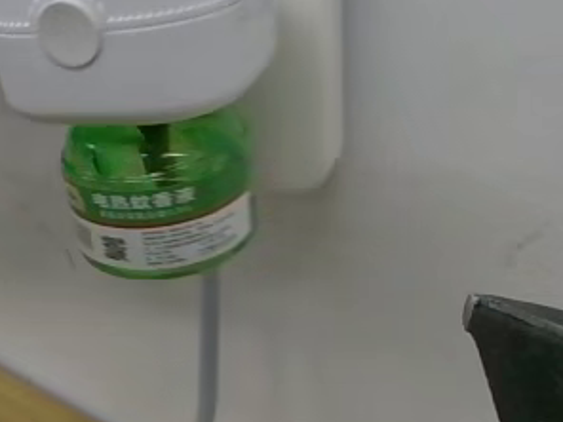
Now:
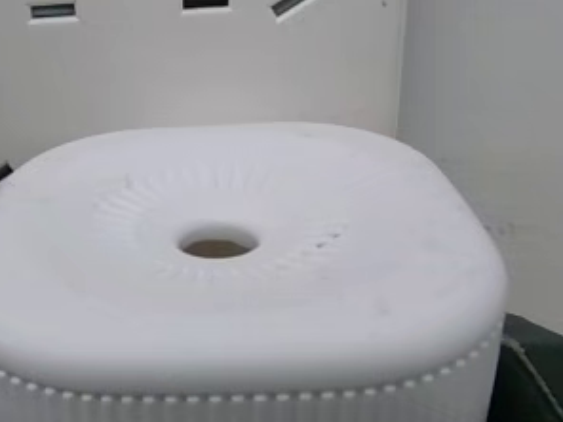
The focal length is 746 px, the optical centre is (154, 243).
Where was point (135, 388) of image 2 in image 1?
out of view
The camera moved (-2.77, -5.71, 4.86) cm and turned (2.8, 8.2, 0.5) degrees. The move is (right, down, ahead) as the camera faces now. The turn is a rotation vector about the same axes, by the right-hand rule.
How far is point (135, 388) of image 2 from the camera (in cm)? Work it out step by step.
Same point in image 1: out of view, so can't triangulate
Depth by eye ≈ 6.3 cm
